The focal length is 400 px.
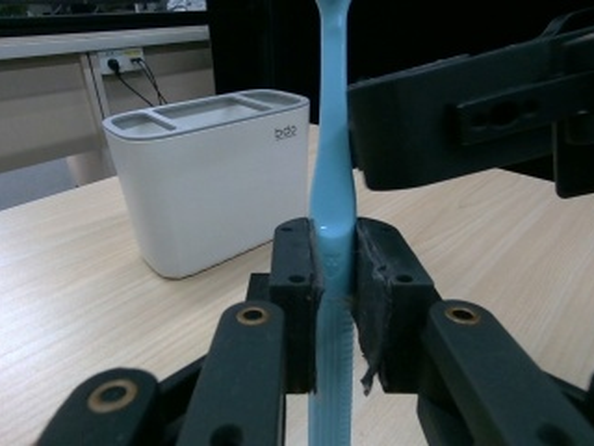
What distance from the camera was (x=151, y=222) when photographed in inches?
11.02

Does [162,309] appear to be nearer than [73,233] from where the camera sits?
Yes

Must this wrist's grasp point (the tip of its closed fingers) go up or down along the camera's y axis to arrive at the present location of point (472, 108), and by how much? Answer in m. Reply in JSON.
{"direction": "up", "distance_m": 0.031}

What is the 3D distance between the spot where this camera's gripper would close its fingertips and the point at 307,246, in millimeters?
30

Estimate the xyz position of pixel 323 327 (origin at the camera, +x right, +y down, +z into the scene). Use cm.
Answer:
(0.6, 2.4, 9.2)

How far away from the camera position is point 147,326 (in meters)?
0.26

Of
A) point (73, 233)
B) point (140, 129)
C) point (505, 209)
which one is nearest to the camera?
point (140, 129)

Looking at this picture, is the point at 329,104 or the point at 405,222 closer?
the point at 329,104

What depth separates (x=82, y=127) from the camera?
4.981 ft

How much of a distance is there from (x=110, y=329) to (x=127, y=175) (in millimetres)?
102

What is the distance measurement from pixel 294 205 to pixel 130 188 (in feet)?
0.44

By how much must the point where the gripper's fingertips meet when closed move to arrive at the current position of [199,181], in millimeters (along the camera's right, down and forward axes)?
(-77, -36, 164)

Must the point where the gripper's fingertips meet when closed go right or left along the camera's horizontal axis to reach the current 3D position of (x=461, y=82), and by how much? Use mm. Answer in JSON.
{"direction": "right", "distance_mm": 23}

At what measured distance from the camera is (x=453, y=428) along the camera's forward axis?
2.54 inches

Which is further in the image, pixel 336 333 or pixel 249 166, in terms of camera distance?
pixel 249 166

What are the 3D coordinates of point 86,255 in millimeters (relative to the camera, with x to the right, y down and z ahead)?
(-177, 27, 338)

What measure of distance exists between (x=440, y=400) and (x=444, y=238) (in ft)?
0.98

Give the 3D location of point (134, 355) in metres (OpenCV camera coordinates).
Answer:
(-0.097, 0.079, 0.241)

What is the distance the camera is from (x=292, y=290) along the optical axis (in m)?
0.07

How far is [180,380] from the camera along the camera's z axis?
0.07m

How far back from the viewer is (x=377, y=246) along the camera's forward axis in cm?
8.3

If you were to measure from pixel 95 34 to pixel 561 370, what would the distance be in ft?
5.42

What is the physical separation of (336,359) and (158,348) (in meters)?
0.18

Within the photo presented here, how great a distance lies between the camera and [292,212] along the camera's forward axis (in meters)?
0.35

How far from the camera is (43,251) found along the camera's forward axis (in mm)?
343

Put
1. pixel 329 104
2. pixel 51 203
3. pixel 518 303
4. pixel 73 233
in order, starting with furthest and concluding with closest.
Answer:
1. pixel 51 203
2. pixel 73 233
3. pixel 518 303
4. pixel 329 104

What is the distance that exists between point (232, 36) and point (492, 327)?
55.59 inches
